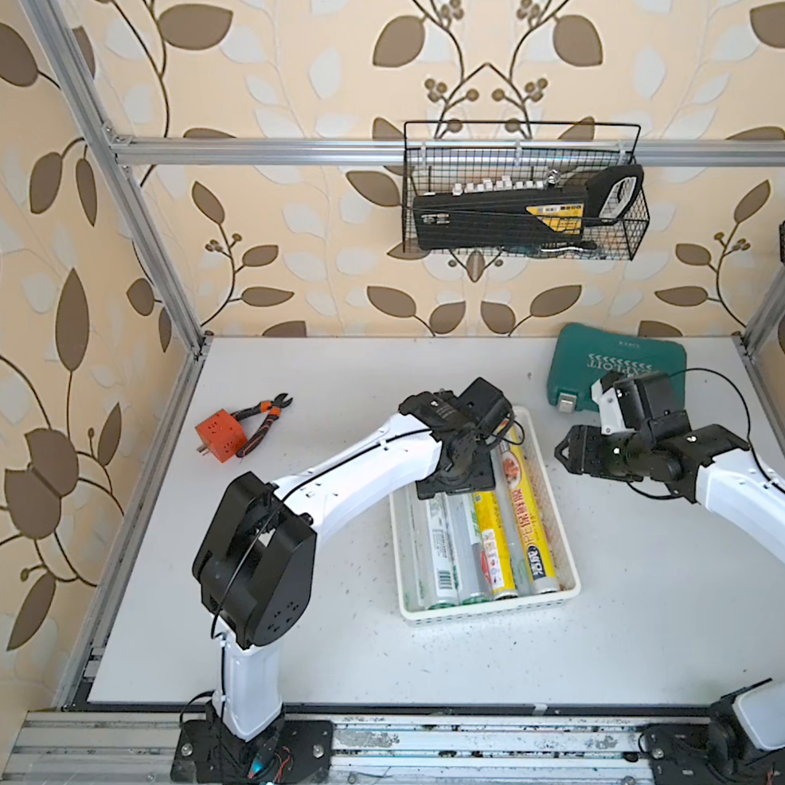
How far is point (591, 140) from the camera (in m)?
0.929
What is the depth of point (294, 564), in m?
0.466
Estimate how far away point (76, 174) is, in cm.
88.8
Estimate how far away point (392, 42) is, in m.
0.822
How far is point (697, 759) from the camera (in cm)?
74.4
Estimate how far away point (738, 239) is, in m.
1.073
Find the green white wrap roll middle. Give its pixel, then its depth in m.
(415, 564), 0.872 m
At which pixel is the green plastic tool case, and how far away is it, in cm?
(579, 357), 115.5 cm
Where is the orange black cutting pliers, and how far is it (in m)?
(272, 409), 1.102 m
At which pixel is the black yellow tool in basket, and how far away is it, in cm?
(559, 209), 82.3 cm
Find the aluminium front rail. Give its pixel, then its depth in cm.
(47, 755), 76.3 cm
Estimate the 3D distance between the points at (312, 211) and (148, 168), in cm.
27.3
